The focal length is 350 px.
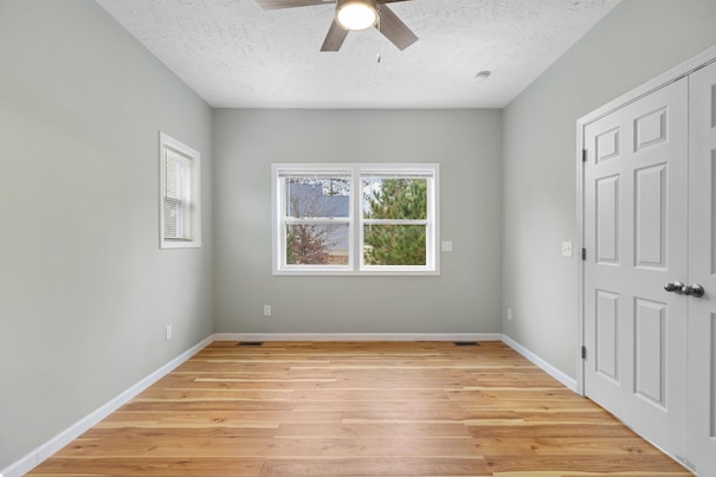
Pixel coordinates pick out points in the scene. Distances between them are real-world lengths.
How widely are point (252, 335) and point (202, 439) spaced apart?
7.00ft

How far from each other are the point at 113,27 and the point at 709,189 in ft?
12.5

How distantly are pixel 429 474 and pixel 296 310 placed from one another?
2.73 meters

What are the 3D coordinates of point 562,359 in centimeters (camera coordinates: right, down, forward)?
(178, 105, 303)

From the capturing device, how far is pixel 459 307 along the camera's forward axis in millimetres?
4300

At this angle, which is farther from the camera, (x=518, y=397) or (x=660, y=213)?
(x=518, y=397)

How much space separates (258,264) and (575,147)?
3474 mm

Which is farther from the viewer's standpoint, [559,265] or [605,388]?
[559,265]

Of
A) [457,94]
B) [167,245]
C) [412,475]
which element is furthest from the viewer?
[457,94]

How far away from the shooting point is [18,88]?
181cm

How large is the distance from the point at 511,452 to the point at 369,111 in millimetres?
3681

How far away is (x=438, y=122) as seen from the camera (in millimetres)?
4299

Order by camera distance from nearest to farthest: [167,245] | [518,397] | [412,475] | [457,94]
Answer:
[412,475]
[518,397]
[167,245]
[457,94]

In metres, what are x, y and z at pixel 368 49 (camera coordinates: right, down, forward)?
(0.09, -1.58, 2.94)

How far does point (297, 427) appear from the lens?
2.30m

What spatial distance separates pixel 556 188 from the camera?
10.2 ft

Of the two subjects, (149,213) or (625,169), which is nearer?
(625,169)

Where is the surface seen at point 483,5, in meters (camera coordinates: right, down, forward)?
(0.86, -1.59, 2.42)

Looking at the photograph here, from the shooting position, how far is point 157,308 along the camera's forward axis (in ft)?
10.2

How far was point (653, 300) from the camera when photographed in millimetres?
2073

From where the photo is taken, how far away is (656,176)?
206cm

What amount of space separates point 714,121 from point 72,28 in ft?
11.9

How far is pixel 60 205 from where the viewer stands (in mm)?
2066
